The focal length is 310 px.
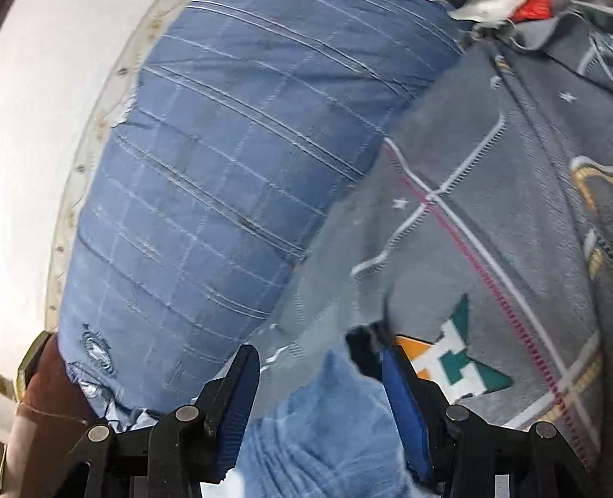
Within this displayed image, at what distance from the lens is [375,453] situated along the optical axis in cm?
19.0

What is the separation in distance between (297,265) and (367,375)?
1.030 feet

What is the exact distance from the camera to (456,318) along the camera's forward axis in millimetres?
203

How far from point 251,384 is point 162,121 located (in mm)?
494

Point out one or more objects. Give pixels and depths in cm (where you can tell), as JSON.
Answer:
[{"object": "white wall", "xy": [26, 159]}, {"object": "jeans", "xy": [323, 451], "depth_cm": 22.5}]

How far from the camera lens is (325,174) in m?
0.45

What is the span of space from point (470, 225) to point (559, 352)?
0.13 metres

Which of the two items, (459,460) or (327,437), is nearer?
(459,460)

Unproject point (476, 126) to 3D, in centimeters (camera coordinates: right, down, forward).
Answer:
(17.0, -12.8, 26.5)

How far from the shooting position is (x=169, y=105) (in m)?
0.44

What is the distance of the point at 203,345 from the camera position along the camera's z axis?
1.933 ft

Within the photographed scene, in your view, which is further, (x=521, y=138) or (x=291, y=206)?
(x=291, y=206)

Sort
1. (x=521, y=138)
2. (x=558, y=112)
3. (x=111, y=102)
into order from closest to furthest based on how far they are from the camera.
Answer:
(x=558, y=112) → (x=521, y=138) → (x=111, y=102)

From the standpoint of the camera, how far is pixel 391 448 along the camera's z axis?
18.1 cm

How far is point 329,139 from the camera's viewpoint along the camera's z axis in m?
0.43

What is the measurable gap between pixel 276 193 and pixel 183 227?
179mm

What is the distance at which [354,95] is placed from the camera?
40.3cm

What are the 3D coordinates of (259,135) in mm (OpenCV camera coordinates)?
(-70, -170, 439)
